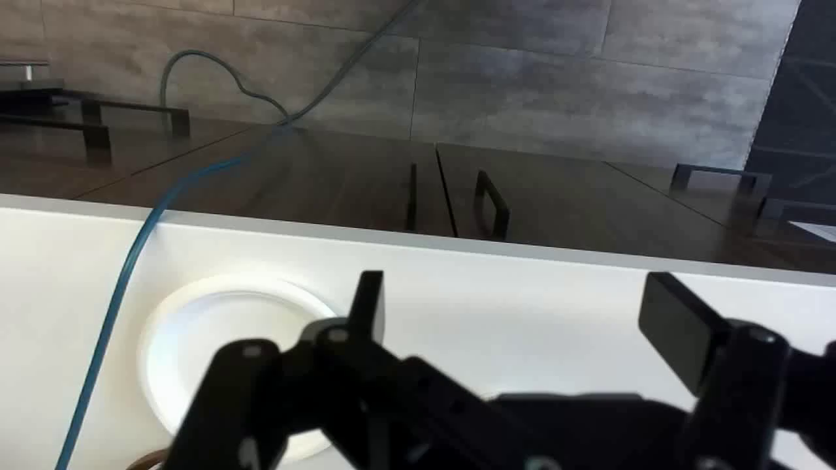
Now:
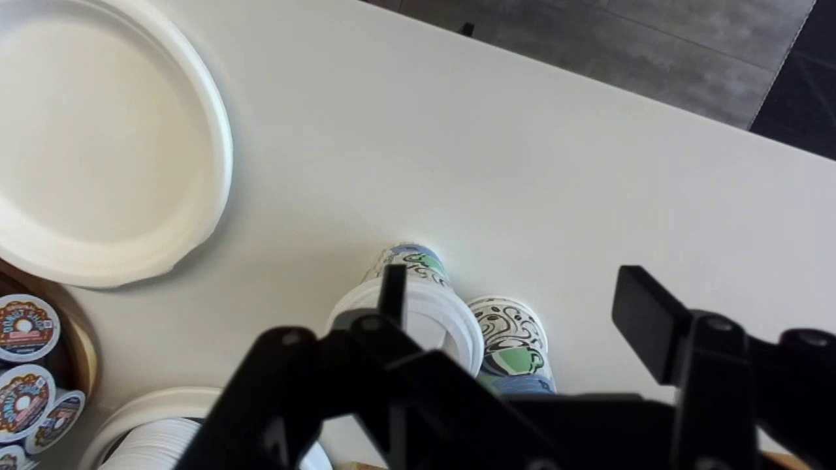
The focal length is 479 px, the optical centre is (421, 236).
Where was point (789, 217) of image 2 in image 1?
[781, 329]
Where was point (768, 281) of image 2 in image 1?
hidden
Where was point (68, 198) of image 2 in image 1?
hidden
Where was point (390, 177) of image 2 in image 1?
[472, 354]
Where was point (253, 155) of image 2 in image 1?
hidden
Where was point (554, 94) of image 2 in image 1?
[584, 281]
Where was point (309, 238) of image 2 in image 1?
hidden
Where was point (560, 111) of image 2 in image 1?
[590, 291]
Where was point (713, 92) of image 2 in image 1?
[714, 109]
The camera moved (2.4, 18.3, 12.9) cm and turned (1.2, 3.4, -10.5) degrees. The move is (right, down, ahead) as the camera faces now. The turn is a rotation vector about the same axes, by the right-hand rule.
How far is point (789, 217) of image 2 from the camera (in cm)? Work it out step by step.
In image 1: (781, 329)
Lens distortion: small
Without the rotation = (781, 329) rotated by (-1.2, -3.4, 10.5) degrees = (718, 395)
Disparity in y = 395 − 217 = 178 px
Pixels from centre = 395 − 236 = 159 px
Depth = (focal length × move down − pixels from centre × move ahead) / disparity = (479 × 18.3 − 159 × 12.9) / 178 = (8765.7 − 2051.1) / 178 = 6714.6 / 178 = 37.7 cm
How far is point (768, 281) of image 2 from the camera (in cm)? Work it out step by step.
In image 1: hidden, so can't triangulate
Depth by eye ≈ 39.7 cm
